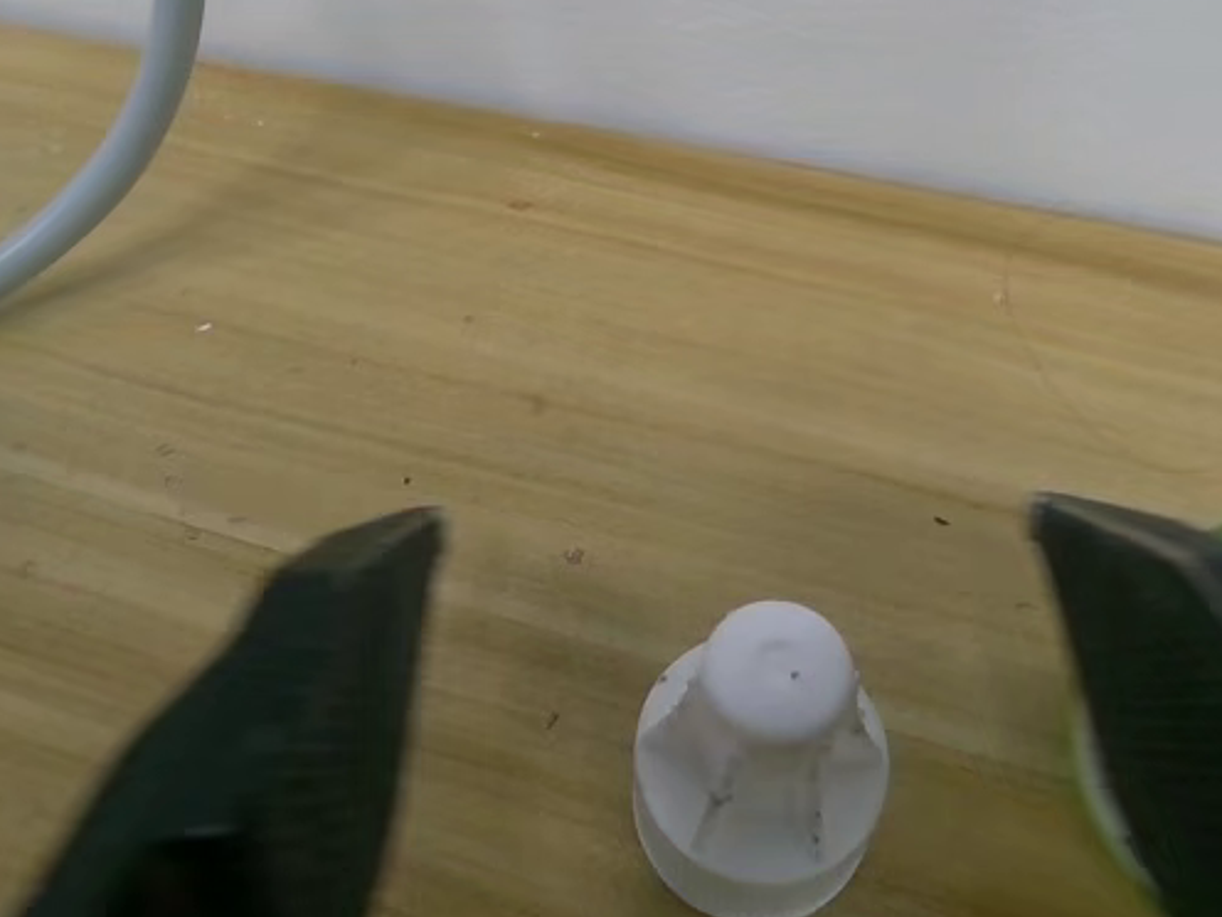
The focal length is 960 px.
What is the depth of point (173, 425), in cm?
14.0
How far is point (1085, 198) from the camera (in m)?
0.181
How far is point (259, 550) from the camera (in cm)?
12.8
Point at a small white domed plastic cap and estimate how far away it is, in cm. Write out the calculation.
Pixel: (760, 760)
Edge pixels: (634, 764), (890, 764)
Apparent size = 890 - 634 = 256 px
True size ≈ 2.6 cm
Depth = focal length × true size / apparent size = 960 × 2.6 / 256 = 9.8 cm
